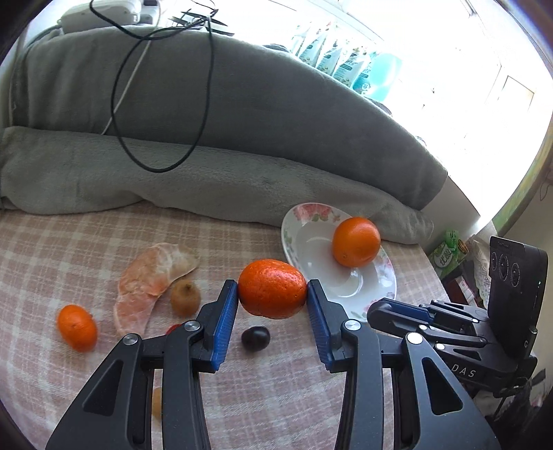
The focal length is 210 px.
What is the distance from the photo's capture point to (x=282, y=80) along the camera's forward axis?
0.195 m

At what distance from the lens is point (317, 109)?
23.0 centimetres

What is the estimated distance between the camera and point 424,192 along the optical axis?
1.288ft

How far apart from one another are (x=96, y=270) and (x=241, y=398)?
0.553 feet

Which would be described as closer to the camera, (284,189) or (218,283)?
(218,283)

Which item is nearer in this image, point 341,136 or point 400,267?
point 341,136

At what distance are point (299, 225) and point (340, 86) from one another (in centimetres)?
18.7

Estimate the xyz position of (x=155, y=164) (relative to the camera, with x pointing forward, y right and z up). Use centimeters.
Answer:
(18.5, -12.1, 6.2)

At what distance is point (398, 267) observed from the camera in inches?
13.68

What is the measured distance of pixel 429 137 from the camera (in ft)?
3.929

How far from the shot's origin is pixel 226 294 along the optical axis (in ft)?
0.330

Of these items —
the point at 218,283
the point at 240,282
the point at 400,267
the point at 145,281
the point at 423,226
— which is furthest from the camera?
the point at 423,226

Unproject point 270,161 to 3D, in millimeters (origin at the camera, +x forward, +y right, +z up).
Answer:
(251, -7, 76)

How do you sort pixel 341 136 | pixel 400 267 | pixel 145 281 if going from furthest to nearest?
pixel 400 267
pixel 341 136
pixel 145 281

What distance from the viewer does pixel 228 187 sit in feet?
0.736

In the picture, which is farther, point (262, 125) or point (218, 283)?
point (262, 125)

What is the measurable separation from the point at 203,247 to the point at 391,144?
31.2 cm

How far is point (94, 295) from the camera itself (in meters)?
0.126

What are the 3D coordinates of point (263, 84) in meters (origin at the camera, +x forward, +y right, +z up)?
(0.194, -0.014, 0.152)

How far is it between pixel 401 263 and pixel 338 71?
58.4 cm

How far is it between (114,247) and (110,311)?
2.59 inches

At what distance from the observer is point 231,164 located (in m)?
0.224

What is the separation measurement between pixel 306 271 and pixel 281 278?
12.9 centimetres
